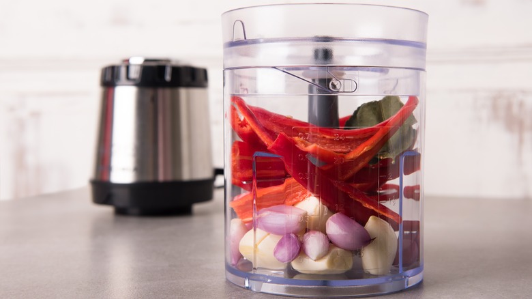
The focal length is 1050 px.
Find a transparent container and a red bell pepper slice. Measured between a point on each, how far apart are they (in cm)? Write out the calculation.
Transparent container: at (324, 149), depth ≈ 58.6 cm
Red bell pepper slice: at (327, 186), depth ≈ 58.8 cm
Offset in the image plane ≈ 2.1 cm
Depth offset = 58.8 − 58.6 = 0.2 cm
Distance = √(offset in the image plane² + depth offset²) = √(2.1² + 0.2²) = 2.1 cm
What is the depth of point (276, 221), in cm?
59.5
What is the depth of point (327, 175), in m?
0.588
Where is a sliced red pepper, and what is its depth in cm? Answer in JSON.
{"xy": [295, 127], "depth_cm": 59.4}
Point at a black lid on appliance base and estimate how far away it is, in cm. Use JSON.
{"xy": [152, 196], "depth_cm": 93.1}
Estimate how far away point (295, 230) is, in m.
0.589
